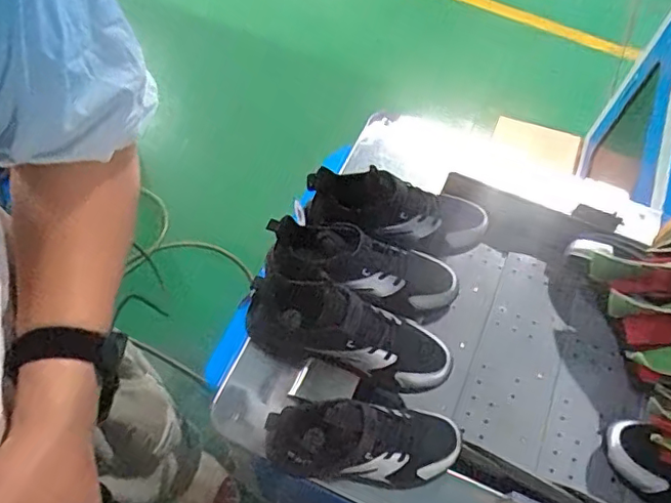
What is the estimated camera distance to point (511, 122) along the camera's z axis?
175.4 centimetres

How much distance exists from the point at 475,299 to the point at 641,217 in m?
0.36

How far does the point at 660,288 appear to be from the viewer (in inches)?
31.82

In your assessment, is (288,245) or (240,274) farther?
(240,274)

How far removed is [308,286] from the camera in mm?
737

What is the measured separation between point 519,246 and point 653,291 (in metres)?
0.22

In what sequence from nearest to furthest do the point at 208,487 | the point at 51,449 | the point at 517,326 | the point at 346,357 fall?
the point at 51,449 < the point at 346,357 < the point at 517,326 < the point at 208,487

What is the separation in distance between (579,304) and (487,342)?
162 mm

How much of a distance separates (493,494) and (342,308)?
29.5 cm

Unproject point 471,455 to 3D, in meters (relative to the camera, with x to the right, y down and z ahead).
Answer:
(0.178, 0.266, 0.749)

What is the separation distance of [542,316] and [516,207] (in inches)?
7.76

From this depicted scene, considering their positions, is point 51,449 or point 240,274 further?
point 240,274

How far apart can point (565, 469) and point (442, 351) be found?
23.8cm

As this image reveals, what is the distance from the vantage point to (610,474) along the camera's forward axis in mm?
779

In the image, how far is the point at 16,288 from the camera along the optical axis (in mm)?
399

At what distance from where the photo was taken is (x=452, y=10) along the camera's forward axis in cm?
185.5

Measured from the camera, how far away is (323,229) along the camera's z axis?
30.29 inches

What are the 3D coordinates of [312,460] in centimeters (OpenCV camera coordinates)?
(-2.6, 23.9, 66.0)

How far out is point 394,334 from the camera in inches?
29.04

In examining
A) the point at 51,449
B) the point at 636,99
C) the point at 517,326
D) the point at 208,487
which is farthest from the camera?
the point at 636,99

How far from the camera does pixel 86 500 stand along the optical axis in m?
0.34

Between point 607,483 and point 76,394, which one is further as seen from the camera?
point 607,483

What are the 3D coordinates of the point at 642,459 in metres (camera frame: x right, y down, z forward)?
(0.397, 0.269, 0.740)
